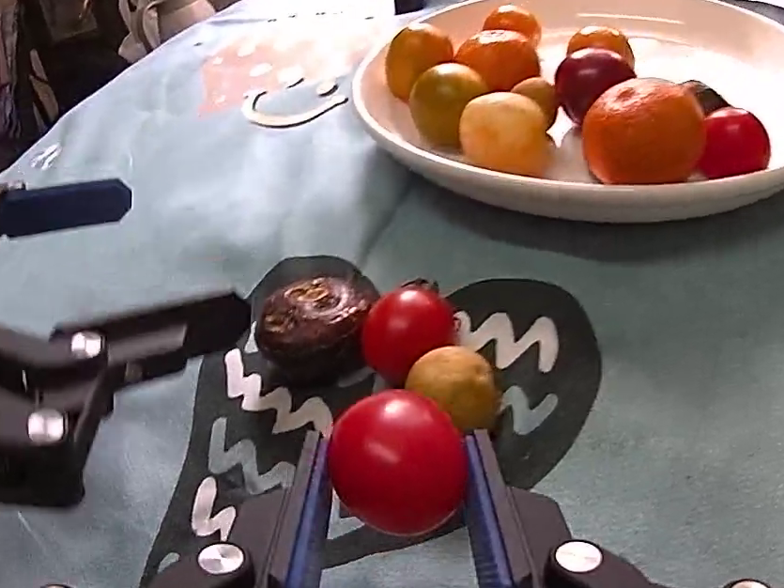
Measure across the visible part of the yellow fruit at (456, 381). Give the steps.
Real size ≈ 2.6 cm
Edges: (423, 356), (497, 413)
Size in the image = sqrt((497 - 423)^2 + (413 - 356)^2) = 93 px
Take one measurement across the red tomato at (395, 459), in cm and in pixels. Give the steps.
Real size ≈ 3.0 cm
Edges: (378, 394), (416, 534)
Size in the image = sqrt((416 - 378)^2 + (534 - 394)^2) = 145 px
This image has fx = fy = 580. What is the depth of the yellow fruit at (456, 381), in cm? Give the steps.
Depth = focal length * real size / size in the image = 580 * 2.6 / 93 = 16.2 cm
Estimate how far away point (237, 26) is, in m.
0.50
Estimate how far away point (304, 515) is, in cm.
9.1
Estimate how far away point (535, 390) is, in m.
0.17
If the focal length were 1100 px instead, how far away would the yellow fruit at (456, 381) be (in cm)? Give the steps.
Depth = focal length * real size / size in the image = 1100 * 2.6 / 93 = 30.8 cm
